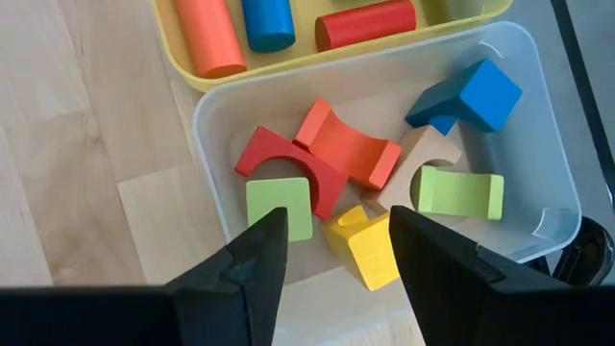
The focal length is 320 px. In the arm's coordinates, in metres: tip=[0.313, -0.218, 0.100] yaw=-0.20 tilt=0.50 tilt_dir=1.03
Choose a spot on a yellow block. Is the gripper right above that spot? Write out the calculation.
Yellow block: pixel (357, 235)
Spot straight below the gripper: (314, 223)
Error right in the picture ≈ 0.023 m
Error up in the picture ≈ -0.006 m
Picture right, in the arm's axes = (cos(yaw), sin(yaw)) = (cos(-0.20), sin(-0.20)) = (0.980, -0.199)
Picture up, in the arm's axes = (-sin(yaw), cos(yaw)) = (0.199, 0.980)
Move = error right × picture right + error up × picture up = 0.023 × (0.980, -0.199) + (-0.006) × (0.199, 0.980) = (0.021, -0.010) m
Target = tip + move = (0.313, -0.218) + (0.021, -0.010) = (0.334, -0.228) m
Distance to move = √(0.021² + (-0.010)²) = 0.023 m
Lined up (within 0.02 m)? 0.023 ≥ 0.02, so no
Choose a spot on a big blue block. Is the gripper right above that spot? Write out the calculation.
Big blue block: pixel (475, 97)
Spot straight below the gripper: (314, 223)
Error right in the picture ≈ 0.087 m
Error up in the picture ≈ 0.067 m
Picture right, in the arm's axes = (cos(yaw), sin(yaw)) = (cos(-0.20), sin(-0.20)) = (0.980, -0.199)
Picture up, in the arm's axes = (-sin(yaw), cos(yaw)) = (0.199, 0.980)
Move = error right × picture right + error up × picture up = 0.087 × (0.980, -0.199) + 0.067 × (0.199, 0.980) = (0.099, 0.048) m
Target = tip + move = (0.313, -0.218) + (0.099, 0.048) = (0.412, -0.170) m
Distance to move = √(0.099² + 0.048²) = 0.110 m
Lined up (within 0.02 m)? 0.110 ≥ 0.02, so no
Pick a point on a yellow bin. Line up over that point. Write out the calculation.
Yellow bin: pixel (436, 14)
Spot straight below the gripper: (314, 223)
Error right in the picture ≈ 0.097 m
Error up in the picture ≈ 0.143 m
Picture right, in the arm's axes = (cos(yaw), sin(yaw)) = (cos(-0.20), sin(-0.20)) = (0.980, -0.199)
Picture up, in the arm's axes = (-sin(yaw), cos(yaw)) = (0.199, 0.980)
Move = error right × picture right + error up × picture up = 0.097 × (0.980, -0.199) + 0.143 × (0.199, 0.980) = (0.124, 0.121) m
Target = tip + move = (0.313, -0.218) + (0.124, 0.121) = (0.437, -0.097) m
Distance to move = √(0.124² + 0.121²) = 0.173 m
Already lined up (within 0.02 m)? 0.173 ≥ 0.02, so no
